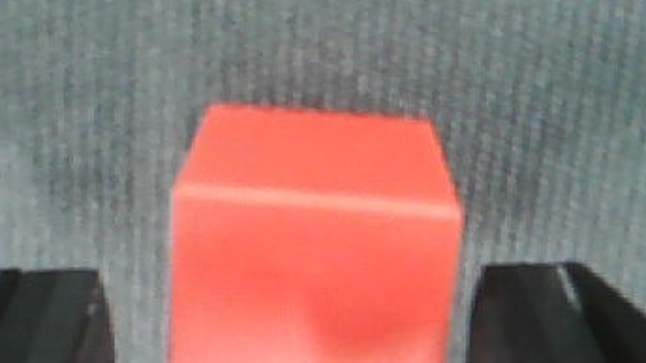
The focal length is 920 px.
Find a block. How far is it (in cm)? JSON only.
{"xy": [314, 305], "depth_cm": 10.5}
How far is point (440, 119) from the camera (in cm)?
13.4
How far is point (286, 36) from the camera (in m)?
0.132
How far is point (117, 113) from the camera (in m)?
0.137
